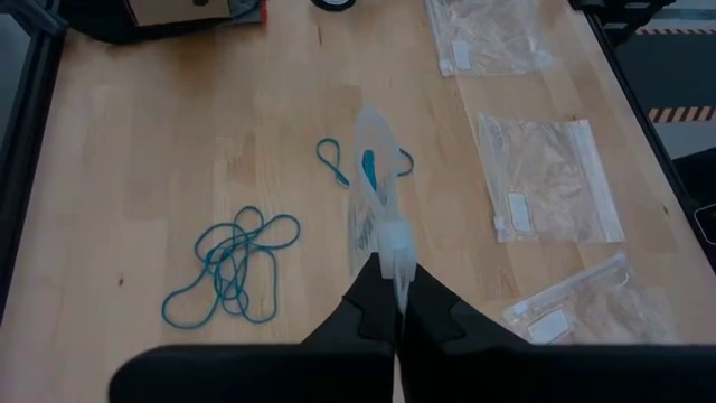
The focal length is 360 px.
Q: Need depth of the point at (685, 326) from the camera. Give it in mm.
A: ~380 millimetres.
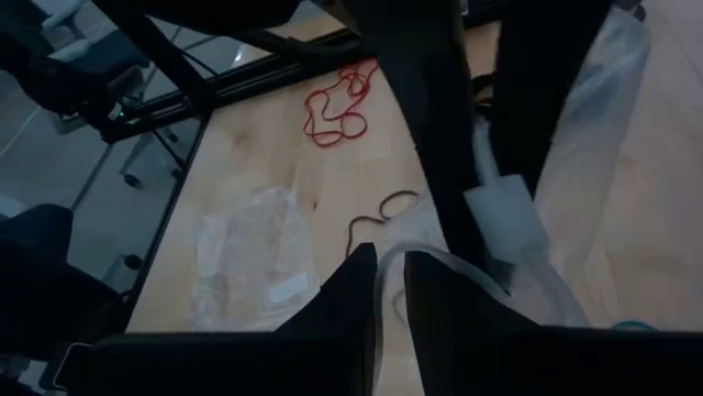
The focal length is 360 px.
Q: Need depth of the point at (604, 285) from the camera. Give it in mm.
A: ~258 millimetres.
